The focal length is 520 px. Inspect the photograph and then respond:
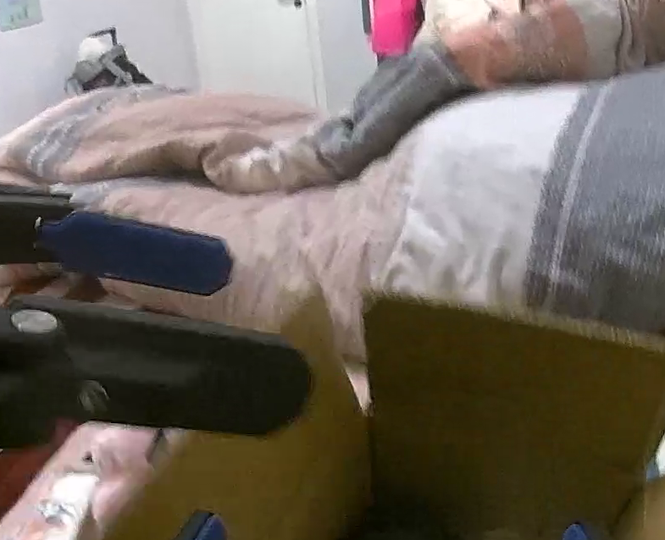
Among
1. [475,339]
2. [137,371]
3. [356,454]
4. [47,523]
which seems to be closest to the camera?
[137,371]

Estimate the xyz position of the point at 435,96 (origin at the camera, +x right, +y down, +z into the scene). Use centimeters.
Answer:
(9.8, -18.0, 50.7)

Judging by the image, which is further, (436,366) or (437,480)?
(437,480)

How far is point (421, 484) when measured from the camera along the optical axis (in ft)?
0.793

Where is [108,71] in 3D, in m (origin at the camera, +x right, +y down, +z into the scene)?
(-1.104, -1.026, 2.289)

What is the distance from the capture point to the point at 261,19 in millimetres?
3119

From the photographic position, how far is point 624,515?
187 millimetres

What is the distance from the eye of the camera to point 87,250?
0.482 ft

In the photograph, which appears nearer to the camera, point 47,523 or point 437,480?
point 437,480

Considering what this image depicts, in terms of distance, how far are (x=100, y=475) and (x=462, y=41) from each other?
1.625 feet

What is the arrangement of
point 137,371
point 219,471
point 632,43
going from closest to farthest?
point 137,371 < point 219,471 < point 632,43

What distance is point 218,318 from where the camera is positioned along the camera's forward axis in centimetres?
50.7

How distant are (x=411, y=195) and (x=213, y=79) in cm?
336.5

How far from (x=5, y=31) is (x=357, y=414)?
9.249ft

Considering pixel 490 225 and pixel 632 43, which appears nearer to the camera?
pixel 490 225

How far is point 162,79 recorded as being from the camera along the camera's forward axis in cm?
313.5

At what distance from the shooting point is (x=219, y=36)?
128.39 inches

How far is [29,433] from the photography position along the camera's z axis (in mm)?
66

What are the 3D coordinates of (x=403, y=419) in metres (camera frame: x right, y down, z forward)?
(0.032, 0.067, 0.226)

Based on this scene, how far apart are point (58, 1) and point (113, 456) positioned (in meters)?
2.940

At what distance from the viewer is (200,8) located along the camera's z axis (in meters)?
3.201

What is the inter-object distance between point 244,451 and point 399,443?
97 mm

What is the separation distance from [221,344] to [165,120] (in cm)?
76.0
